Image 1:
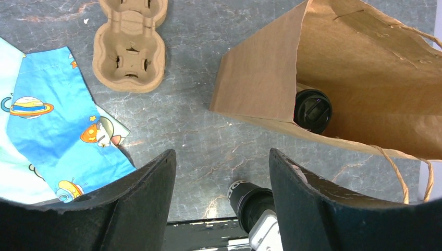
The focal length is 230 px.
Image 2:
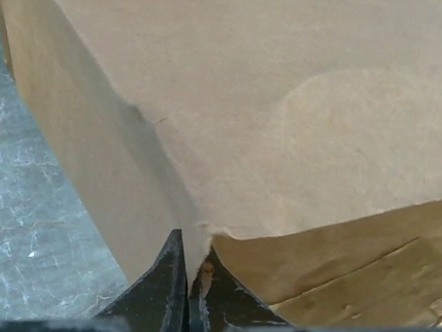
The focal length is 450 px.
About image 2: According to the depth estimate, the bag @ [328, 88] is 16.1 centimeters from the camera.
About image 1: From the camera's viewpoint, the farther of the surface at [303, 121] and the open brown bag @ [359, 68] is the surface at [303, 121].
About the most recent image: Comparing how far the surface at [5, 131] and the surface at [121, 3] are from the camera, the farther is the surface at [5, 131].
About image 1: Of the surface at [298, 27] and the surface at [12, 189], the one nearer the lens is the surface at [298, 27].
